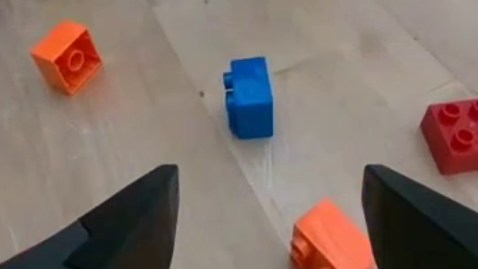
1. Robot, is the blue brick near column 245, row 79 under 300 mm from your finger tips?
Yes
